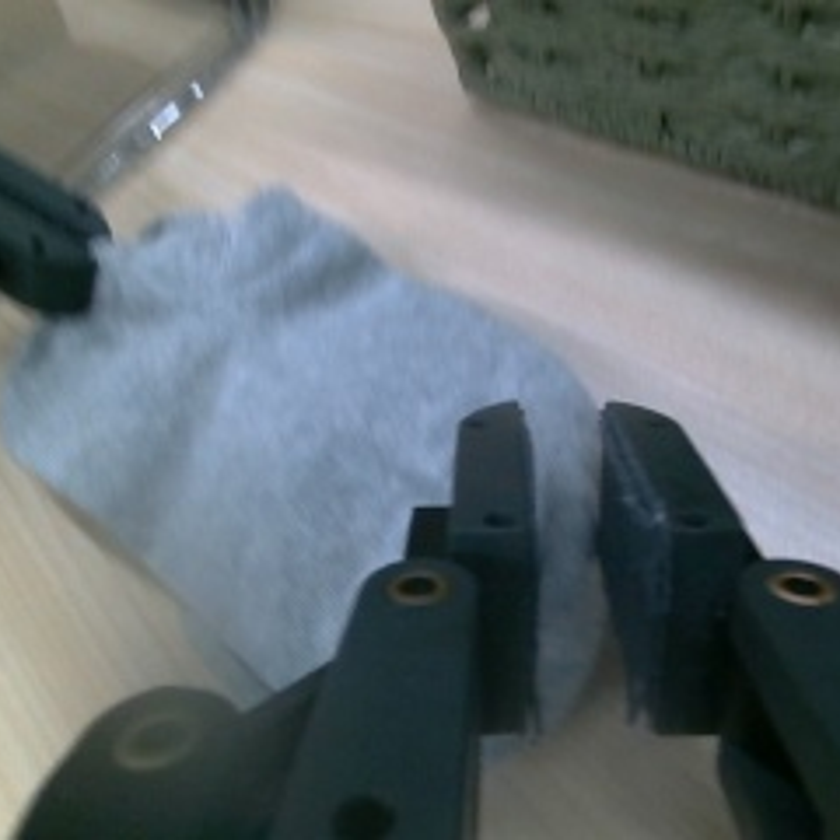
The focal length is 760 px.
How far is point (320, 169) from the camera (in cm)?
20.2
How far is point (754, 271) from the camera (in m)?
0.145
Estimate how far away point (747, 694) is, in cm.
6.9
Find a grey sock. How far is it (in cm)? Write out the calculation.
Location: (236, 411)
Edges: (228, 641), (439, 290)
Size in pixels = √((439 − 228)² + (641 − 290)²) = 410 px
Actual size ≈ 7.7 cm
Depth = focal length × actual size / size in pixels = 760 × 7.7 / 410 = 14.3 cm
